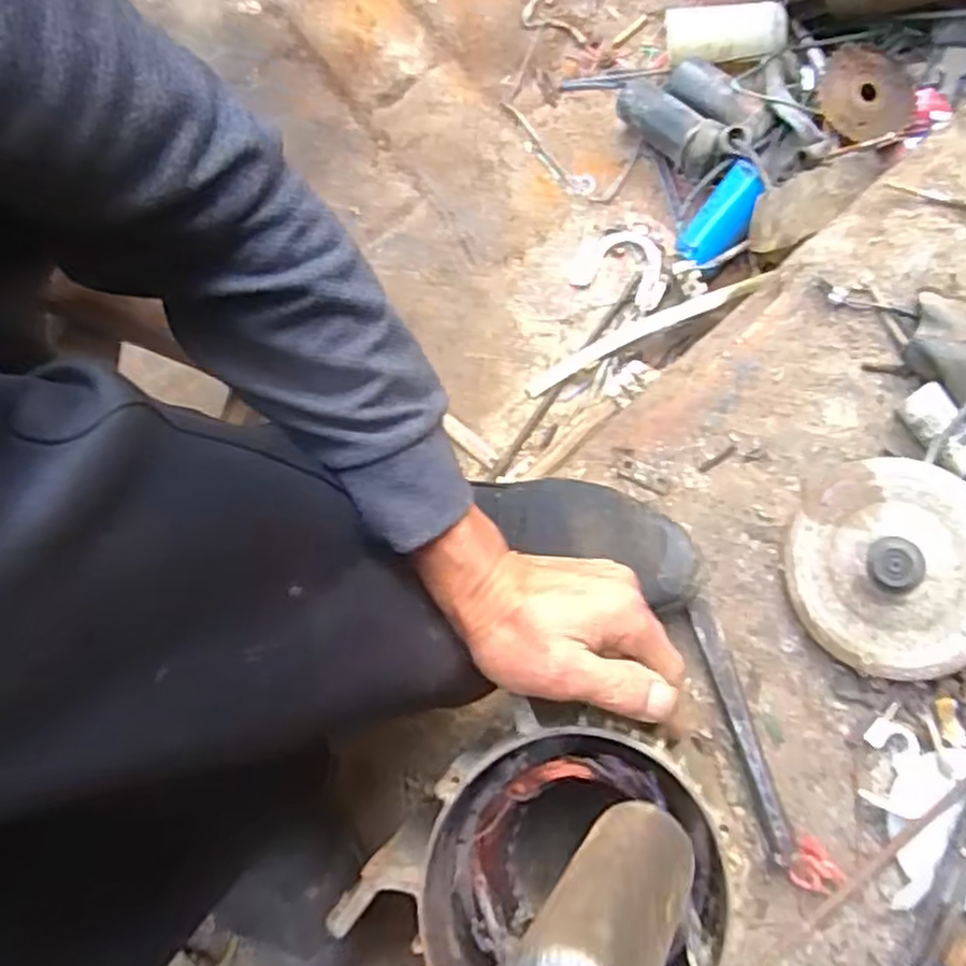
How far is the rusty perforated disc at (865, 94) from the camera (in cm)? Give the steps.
Edge pixels: (861, 45), (861, 144)
Actual span ≈ 9.7 cm
Apparent span = 144 - 45 = 99 px
Focal length ≈ 760 px
Depth = focal length × actual span / apparent span = 760 × 9.7 / 99 = 74.5 cm
